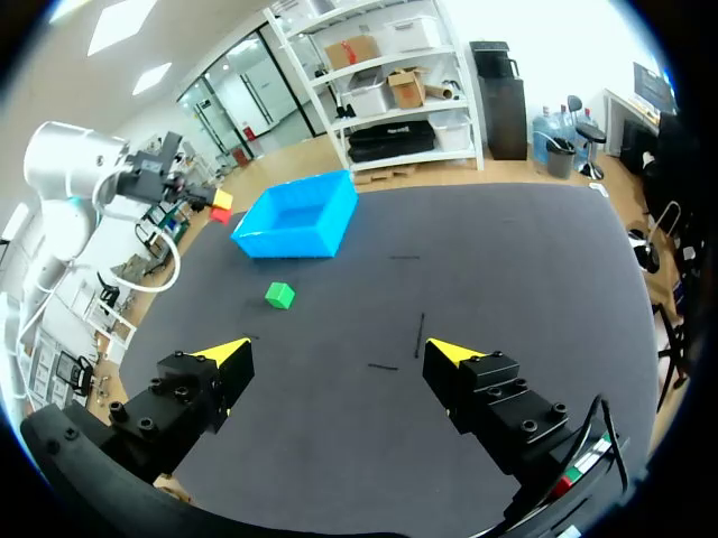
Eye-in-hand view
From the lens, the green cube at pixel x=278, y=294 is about 36 centimetres away.
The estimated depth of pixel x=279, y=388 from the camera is 28 centimetres.
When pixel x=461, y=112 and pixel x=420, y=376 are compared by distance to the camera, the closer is pixel x=420, y=376.
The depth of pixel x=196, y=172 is 380 centimetres.
